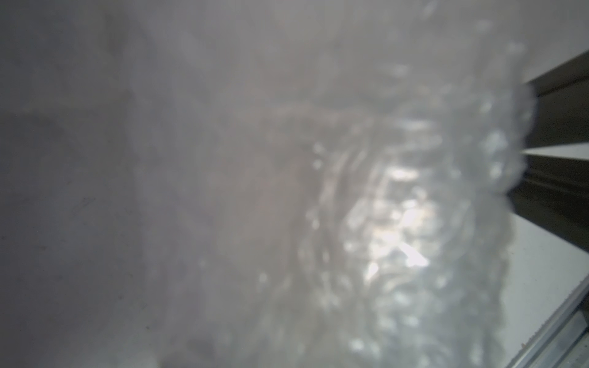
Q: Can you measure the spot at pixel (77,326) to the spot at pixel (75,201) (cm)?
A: 5.6 centimetres
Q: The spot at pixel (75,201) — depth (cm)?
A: 8.9 centimetres
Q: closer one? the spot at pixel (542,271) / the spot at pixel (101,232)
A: the spot at pixel (101,232)
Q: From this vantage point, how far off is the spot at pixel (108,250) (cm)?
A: 9.4 centimetres
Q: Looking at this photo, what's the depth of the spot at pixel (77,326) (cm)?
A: 9.5 centimetres
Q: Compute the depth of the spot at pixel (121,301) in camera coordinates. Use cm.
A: 9.7 centimetres
